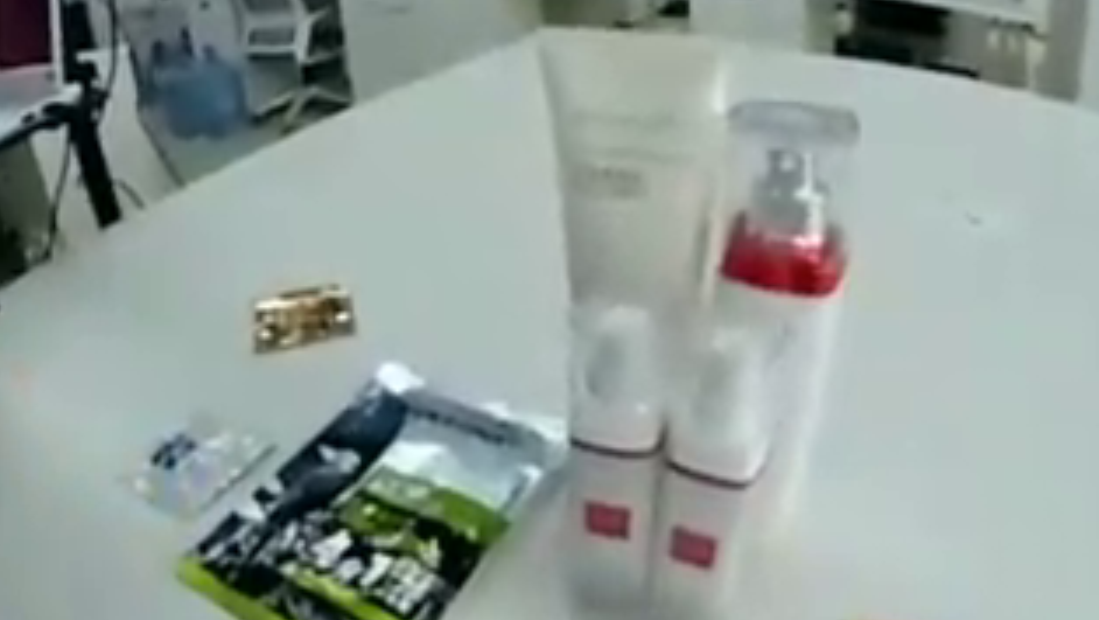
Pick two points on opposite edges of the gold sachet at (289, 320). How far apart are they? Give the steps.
Real span ~ 6.5 cm
Edges: (253, 329), (352, 307)
Span in pixels = sqrt((352 - 253)**2 + (329 - 307)**2) = 101 px
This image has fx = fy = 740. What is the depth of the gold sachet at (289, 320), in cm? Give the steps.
Distance = focal length * real span / span in pixels = 740 * 6.5 / 101 = 47.6 cm
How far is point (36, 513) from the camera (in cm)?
32.0
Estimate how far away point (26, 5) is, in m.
0.585
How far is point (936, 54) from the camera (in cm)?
249.9
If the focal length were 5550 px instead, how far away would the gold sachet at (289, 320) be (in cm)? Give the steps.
Distance = focal length * real span / span in pixels = 5550 * 6.5 / 101 = 357.2 cm
